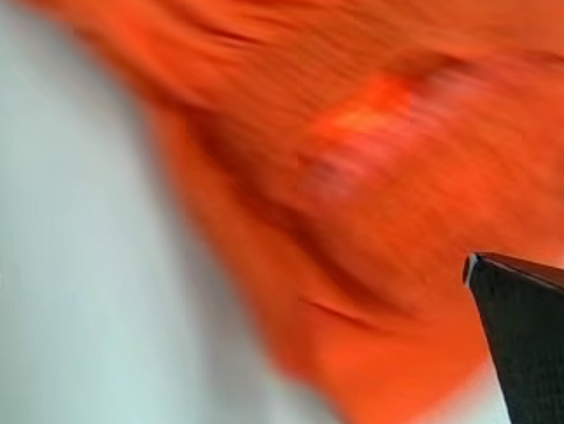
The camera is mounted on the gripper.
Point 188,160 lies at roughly 18.1 centimetres from the camera.
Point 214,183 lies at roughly 18.1 centimetres from the camera.
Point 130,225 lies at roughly 17.4 centimetres from the camera.
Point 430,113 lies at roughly 19.2 centimetres from the camera.
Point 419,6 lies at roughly 20.6 centimetres from the camera.
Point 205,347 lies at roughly 16.8 centimetres from the camera.
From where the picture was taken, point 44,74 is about 18.1 centimetres away.
